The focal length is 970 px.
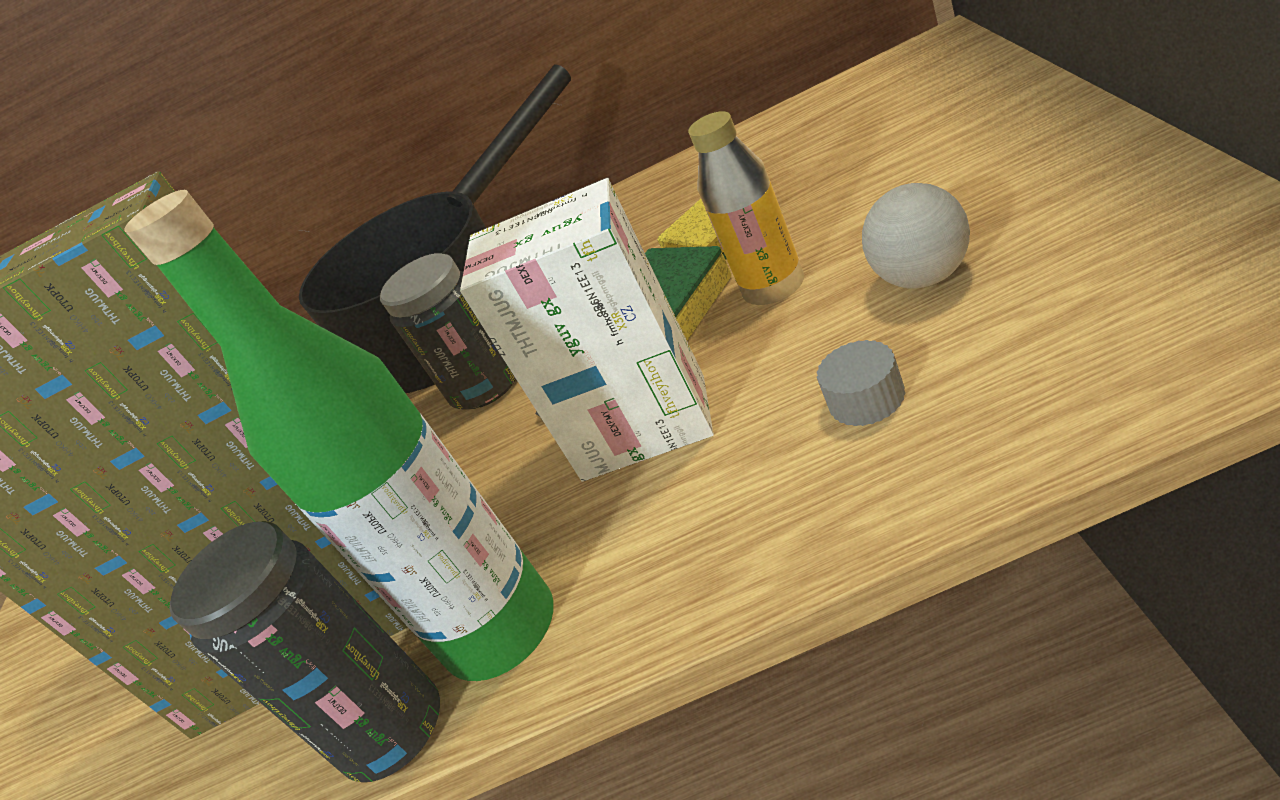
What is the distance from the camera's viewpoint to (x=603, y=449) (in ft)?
2.073

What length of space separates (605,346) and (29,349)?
0.296 m

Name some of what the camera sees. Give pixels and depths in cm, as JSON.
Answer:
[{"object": "box", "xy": [588, 331], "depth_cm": 57.5}, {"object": "ball", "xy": [915, 235], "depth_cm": 61.0}]

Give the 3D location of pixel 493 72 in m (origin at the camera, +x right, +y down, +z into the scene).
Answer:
(-0.151, -0.336, 0.996)

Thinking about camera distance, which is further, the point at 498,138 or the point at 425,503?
the point at 498,138

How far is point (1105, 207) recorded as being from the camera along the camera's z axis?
25.24 inches

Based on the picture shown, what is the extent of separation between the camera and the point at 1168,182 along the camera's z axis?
634 millimetres

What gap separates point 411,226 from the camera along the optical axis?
2.993 feet

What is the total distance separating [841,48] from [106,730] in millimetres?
926

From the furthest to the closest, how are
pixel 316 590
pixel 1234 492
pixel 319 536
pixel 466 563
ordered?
pixel 1234 492 → pixel 319 536 → pixel 466 563 → pixel 316 590

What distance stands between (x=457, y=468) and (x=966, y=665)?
3.217 feet

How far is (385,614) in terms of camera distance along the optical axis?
0.602m

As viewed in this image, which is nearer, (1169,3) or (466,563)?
(466,563)

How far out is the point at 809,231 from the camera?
30.12 inches

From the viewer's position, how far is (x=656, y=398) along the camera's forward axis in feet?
1.995

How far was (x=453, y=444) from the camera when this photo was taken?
2.446 feet

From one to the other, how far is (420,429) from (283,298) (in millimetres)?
683

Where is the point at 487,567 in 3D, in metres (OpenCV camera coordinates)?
(-0.082, 0.090, 0.521)
